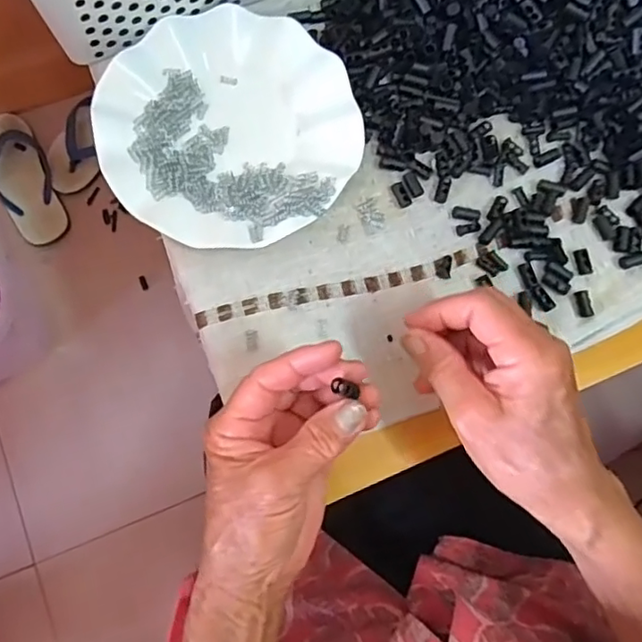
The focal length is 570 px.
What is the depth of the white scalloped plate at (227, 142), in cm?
41.7
